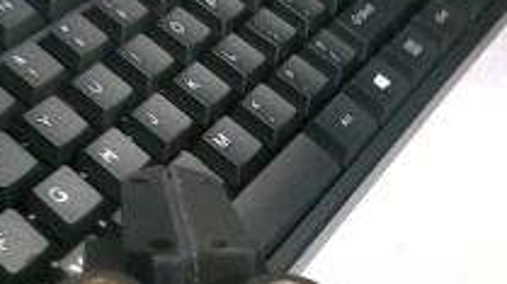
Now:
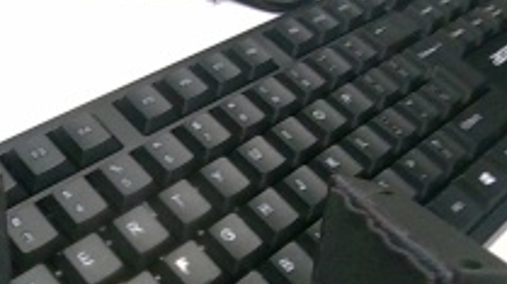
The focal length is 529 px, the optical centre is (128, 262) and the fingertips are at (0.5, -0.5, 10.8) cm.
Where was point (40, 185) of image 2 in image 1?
out of view
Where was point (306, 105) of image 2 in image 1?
[162, 16]
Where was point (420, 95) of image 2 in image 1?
out of view
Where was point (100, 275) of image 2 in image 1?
out of view
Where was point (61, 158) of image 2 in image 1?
out of view
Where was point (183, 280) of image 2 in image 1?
out of view
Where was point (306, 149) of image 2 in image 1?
[161, 72]
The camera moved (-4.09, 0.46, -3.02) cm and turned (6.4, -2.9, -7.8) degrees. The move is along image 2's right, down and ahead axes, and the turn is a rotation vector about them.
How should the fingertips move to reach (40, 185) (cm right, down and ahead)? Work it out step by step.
Match in image 1: out of view, so can't triangulate
Depth by eye: about 16.7 cm
Right of the camera = (x - centre x) * depth / focal length = (40 - 128) * 16.7 / 529 = -2.8 cm
Down from the camera = (y - centre y) * depth / focal length = (185 - 262) * 16.7 / 529 = -2.4 cm
Offset = (right, down, depth) - fingertips = (-2.8, -2.4, 16.7) - (0.5, -0.5, 10.8) = (-3.3, -1.9, 5.9) cm
Would the fingertips close on that exact spot? no
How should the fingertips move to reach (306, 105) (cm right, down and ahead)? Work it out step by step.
Match in image 1: (162, 16)
Lens distortion: small
Without the rotation = (162, 16) rotated by (-6.4, 2.9, 7.8) degrees = (215, 92)
Disparity in x = 215 - 306 = -91 px
Pixels from centre = 215 - 128 = 87 px
Depth = (focal length * move right - pixels from centre * move ahead) / disparity = (529 * (-4.09) - 87 * (-3.02)) / (-91) = (-2163.61 - (-262.74)) / (-91) = -1900.87 / (-91) = 20.9 cm
Right of the camera = (x - centre x) * depth / focal length = (306 - 128) * 20.9 / 529 = 7.0 cm
Down from the camera = (y - centre y) * depth / focal length = (105 - 262) * 20.9 / 529 = -6.2 cm
Offset = (right, down, depth) - fingertips = (7.0, -6.2, 20.9) - (0.5, -0.5, 10.8) = (6.5, -5.7, 10.1) cm
Would the fingertips close on that exact spot? no
